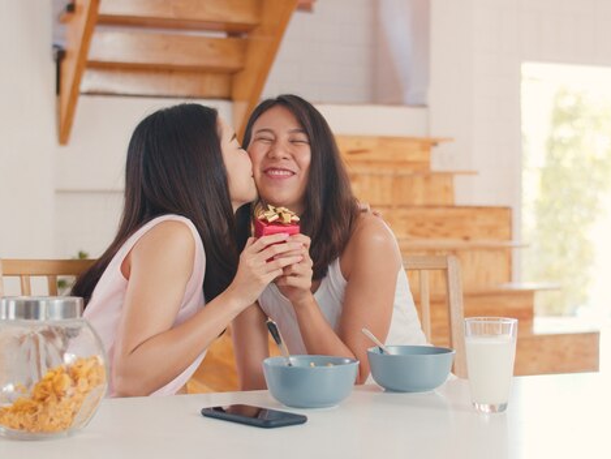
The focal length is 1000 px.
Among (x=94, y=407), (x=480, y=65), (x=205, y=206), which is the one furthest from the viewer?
(x=480, y=65)

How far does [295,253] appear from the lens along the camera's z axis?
5.52ft

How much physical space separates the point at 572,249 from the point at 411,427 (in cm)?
795

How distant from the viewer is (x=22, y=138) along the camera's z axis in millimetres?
4278

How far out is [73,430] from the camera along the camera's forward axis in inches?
47.5

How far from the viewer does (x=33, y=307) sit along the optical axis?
1.16m

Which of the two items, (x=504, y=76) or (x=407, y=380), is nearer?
(x=407, y=380)

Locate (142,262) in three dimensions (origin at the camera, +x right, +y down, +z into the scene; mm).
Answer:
(-271, 55, 1677)

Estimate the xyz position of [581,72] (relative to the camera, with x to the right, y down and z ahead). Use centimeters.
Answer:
(162, -92, 580)

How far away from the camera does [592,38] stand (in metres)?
5.71

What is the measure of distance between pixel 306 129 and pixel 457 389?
77 centimetres

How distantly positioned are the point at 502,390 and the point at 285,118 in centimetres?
95

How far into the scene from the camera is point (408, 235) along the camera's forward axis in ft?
14.8

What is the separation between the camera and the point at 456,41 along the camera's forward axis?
5.41 m

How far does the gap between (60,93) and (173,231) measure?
2.85m

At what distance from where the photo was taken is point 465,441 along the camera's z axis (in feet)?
3.85

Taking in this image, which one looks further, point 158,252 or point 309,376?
point 158,252

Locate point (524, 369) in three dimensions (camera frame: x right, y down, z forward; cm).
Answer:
(86, 55, 392)

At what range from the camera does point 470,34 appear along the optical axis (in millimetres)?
5427

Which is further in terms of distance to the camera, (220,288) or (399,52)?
(399,52)

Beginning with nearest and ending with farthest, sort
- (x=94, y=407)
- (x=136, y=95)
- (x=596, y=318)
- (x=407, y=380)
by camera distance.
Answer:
(x=94, y=407) → (x=407, y=380) → (x=136, y=95) → (x=596, y=318)

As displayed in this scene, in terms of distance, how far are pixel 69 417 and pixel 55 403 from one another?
0.02 meters

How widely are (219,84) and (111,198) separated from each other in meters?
0.73
